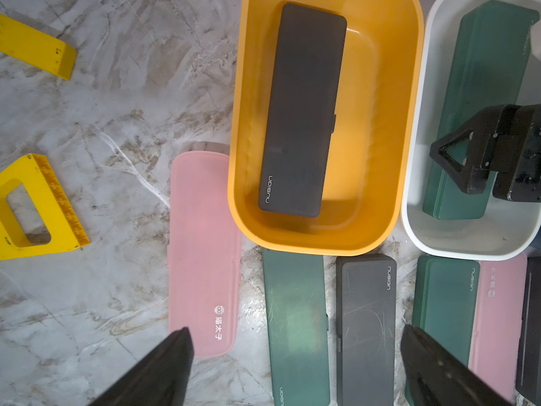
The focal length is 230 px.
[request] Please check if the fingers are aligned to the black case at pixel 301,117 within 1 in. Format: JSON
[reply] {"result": false}
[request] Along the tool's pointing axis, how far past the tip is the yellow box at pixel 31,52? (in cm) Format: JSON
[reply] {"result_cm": 19.2}
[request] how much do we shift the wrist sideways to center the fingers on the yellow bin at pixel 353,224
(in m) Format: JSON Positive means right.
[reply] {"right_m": 0.066}
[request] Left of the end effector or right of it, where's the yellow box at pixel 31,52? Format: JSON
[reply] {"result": "left"}
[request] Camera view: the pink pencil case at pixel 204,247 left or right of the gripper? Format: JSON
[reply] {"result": "left"}
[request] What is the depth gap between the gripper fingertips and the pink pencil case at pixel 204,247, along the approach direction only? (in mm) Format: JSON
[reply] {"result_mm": 145}
